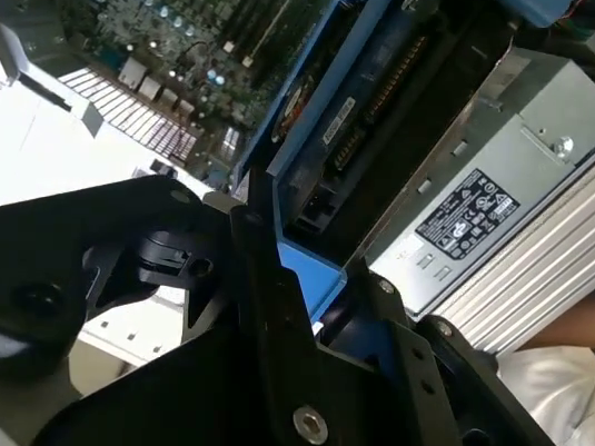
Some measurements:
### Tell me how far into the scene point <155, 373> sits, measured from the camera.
Somewhere near 2.7 inches.

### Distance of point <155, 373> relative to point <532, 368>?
33.9 inches

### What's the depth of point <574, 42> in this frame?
Roughly 13.8 inches.

